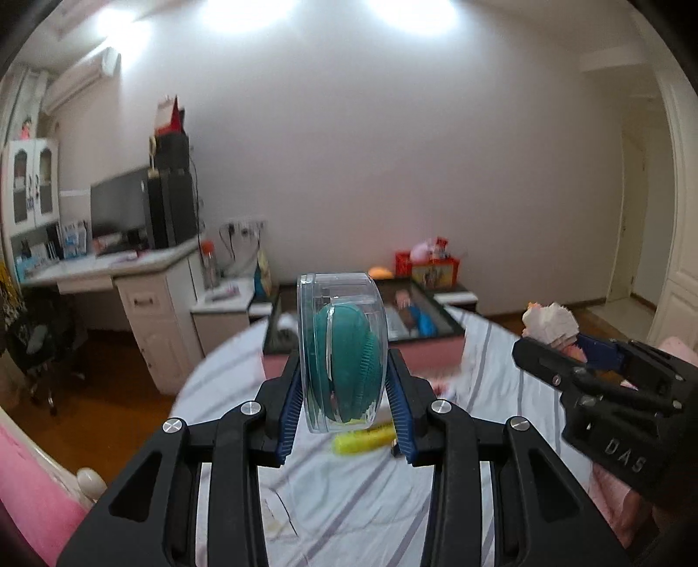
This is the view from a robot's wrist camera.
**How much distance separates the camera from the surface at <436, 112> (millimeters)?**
Close to 1276 millimeters.

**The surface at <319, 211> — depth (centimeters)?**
About 142.3 centimeters.

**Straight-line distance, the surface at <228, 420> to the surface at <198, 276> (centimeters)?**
Looks like 138.5 centimeters.

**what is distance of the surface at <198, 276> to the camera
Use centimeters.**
About 125.5 centimeters.

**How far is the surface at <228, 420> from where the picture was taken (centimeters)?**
Around 6.9 centimeters.

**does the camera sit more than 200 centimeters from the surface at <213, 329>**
Nope.

